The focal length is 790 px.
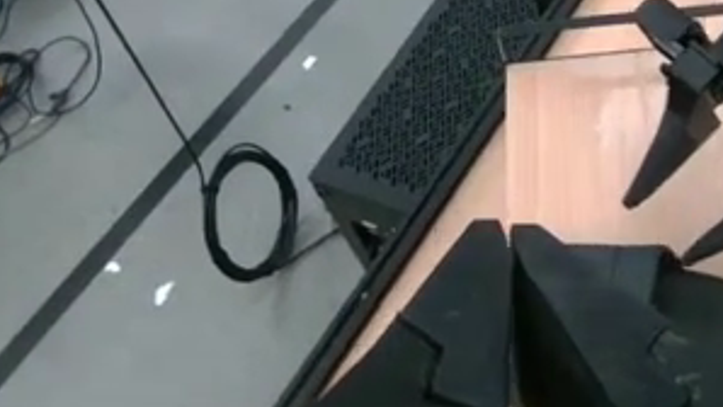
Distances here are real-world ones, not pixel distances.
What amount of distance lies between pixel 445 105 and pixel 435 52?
0.382 ft

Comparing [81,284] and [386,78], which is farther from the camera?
[81,284]

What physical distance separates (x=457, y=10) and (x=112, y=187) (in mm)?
1167

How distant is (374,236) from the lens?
120.8 cm

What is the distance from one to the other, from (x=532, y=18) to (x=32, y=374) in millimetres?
1330

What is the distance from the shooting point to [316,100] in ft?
6.696

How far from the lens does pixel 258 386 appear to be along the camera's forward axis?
1620 millimetres

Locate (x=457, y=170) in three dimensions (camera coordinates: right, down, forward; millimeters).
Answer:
(88, -30, 708)

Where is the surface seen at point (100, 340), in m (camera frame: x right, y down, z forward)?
(-0.561, 0.294, 1.811)

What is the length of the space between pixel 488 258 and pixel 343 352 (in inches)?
22.28

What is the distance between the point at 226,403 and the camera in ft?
5.325

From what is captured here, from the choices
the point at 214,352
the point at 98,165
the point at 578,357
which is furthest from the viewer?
the point at 98,165

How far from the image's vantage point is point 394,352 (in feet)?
0.231

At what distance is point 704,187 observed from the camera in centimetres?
48.2

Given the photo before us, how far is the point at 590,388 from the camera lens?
2.72 inches

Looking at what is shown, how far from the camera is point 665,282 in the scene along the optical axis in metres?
0.424

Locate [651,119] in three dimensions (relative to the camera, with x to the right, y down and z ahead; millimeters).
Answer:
(201, -57, 524)

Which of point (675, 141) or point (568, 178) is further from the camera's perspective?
point (568, 178)

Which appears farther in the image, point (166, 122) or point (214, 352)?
point (166, 122)

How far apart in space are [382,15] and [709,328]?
185.8 centimetres

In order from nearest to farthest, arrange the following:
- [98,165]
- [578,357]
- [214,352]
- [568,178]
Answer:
[578,357]
[568,178]
[214,352]
[98,165]

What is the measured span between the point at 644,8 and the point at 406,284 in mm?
333

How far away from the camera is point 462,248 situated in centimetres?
9.7
